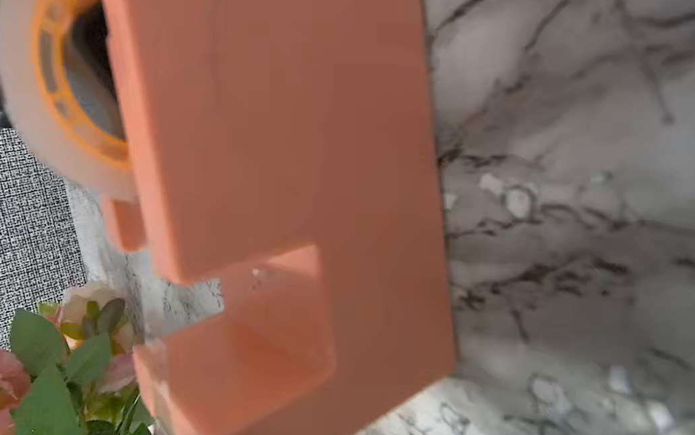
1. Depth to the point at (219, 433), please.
Somewhere near 0.066 meters.
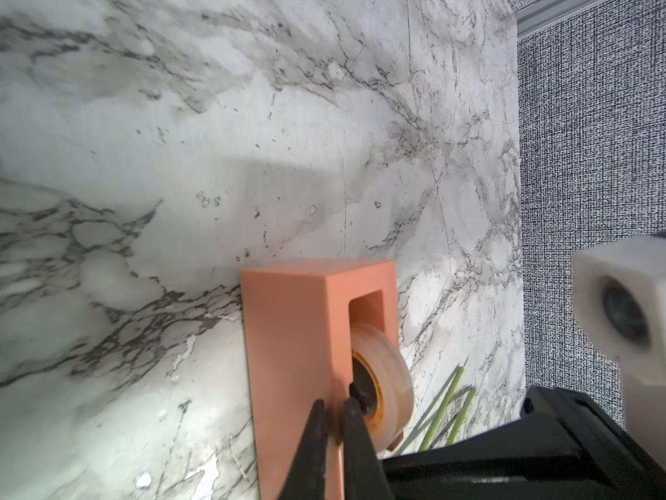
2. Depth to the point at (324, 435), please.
Somewhere near 0.076 meters.
